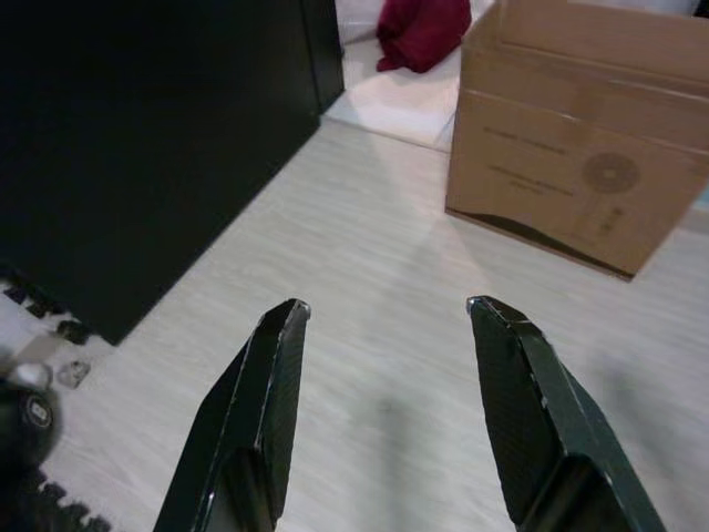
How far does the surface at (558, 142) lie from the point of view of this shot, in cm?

About 75.4cm

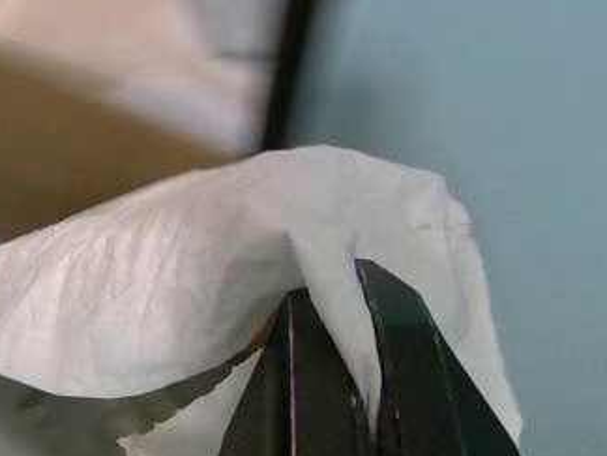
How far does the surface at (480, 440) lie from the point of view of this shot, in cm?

About 7.4cm

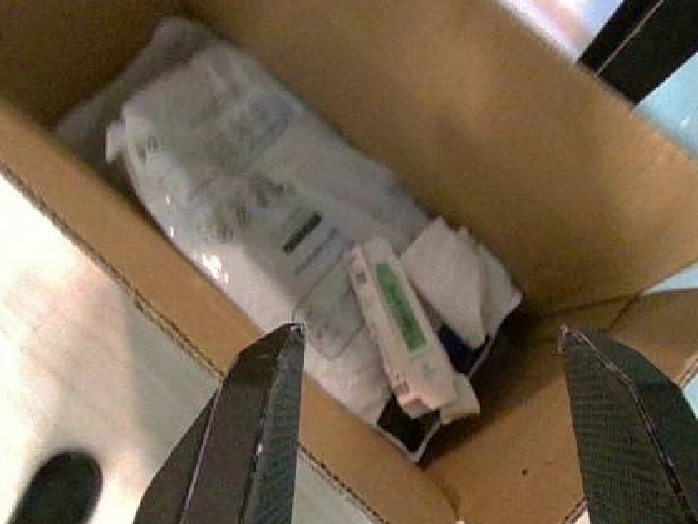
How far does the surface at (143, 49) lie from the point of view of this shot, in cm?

About 59.4cm

